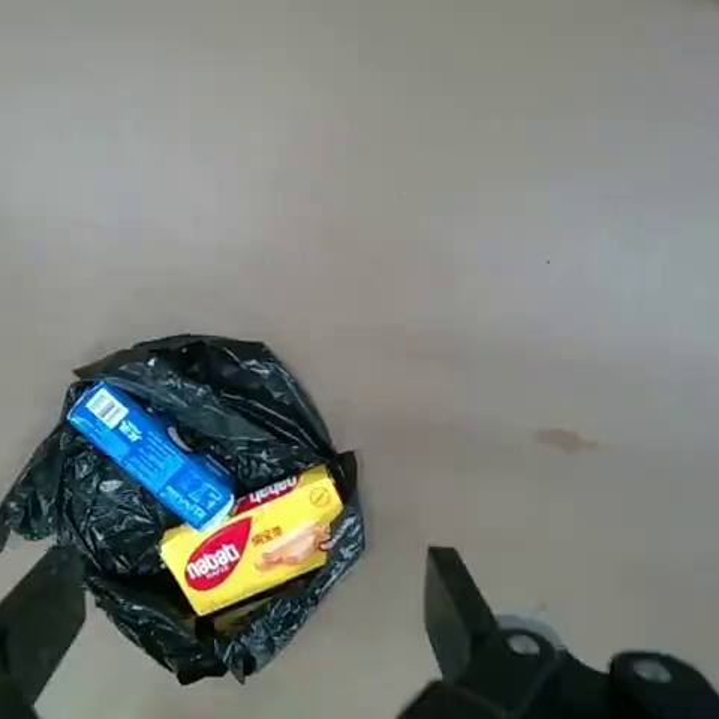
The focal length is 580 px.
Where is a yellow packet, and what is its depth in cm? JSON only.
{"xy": [253, 544], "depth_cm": 62.0}
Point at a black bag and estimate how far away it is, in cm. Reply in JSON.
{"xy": [129, 517], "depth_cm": 64.8}
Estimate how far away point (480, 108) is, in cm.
56.7
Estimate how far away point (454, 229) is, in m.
0.589
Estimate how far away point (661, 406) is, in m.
0.622
